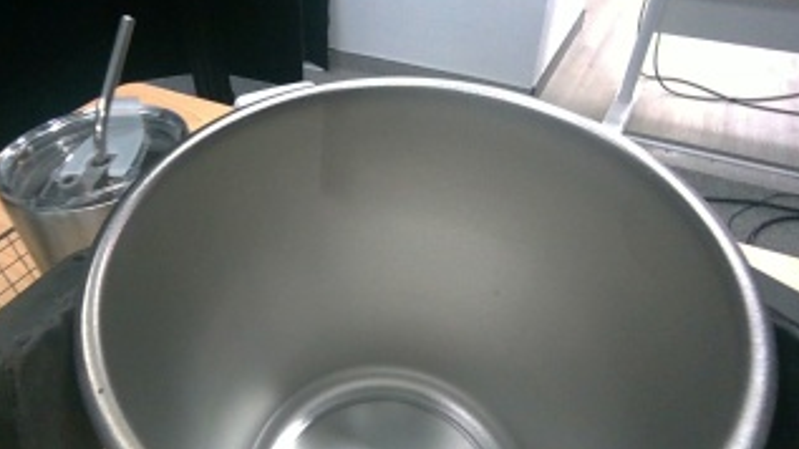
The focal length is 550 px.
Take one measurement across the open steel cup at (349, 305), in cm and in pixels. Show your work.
Actual size ≈ 8.1 cm
Edge pixels: (81, 305), (762, 305)
Apparent size = 762 − 81 = 681 px
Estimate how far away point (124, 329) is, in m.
0.07
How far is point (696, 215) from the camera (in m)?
0.07
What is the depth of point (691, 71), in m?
2.03
